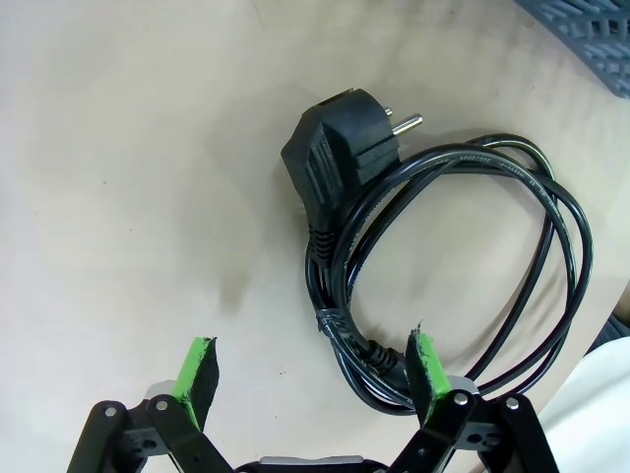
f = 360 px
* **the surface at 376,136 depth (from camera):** 5in
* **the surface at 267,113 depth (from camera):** 6in
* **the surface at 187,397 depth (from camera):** 4in
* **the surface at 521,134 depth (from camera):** 6in
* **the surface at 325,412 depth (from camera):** 8in
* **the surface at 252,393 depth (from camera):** 8in
